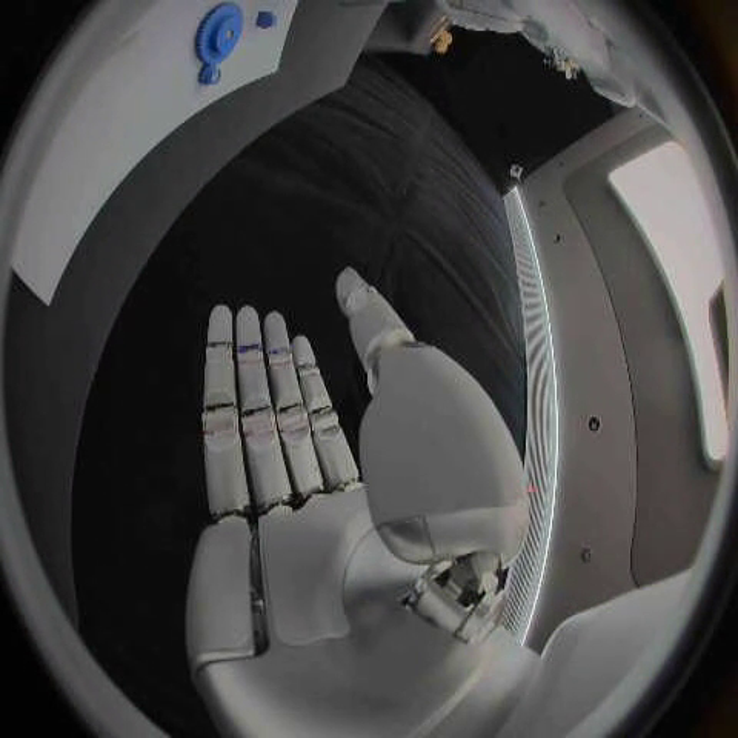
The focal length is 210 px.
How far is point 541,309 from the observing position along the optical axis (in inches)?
53.74

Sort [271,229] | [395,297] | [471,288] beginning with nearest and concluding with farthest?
[271,229] < [395,297] < [471,288]

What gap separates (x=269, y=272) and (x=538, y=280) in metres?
2.154

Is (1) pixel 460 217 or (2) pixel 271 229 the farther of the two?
(1) pixel 460 217

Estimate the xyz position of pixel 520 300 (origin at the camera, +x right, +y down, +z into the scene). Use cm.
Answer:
(133.5, -46.3, 142.4)

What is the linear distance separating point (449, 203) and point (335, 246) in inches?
38.11

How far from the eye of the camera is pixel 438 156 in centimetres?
126.3

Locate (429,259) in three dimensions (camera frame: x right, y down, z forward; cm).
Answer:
(31.5, -41.4, 89.7)

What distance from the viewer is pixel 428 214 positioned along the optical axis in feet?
3.196

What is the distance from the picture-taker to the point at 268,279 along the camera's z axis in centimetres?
52.5

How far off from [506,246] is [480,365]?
4.292 ft

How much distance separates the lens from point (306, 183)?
64.6cm

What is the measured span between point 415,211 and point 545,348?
52.86 inches

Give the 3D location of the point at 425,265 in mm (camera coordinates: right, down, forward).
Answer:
(281, -375, 871)

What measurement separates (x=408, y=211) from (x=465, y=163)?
1.456 meters

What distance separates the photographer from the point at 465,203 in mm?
1261

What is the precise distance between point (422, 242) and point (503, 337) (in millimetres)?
720

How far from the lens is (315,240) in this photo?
62.9 centimetres

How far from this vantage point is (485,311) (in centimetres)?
105.9

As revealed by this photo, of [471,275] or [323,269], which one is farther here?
[471,275]

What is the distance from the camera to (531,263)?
152.5 centimetres

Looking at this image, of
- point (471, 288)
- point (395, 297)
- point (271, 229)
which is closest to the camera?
point (271, 229)

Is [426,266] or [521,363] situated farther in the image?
[521,363]
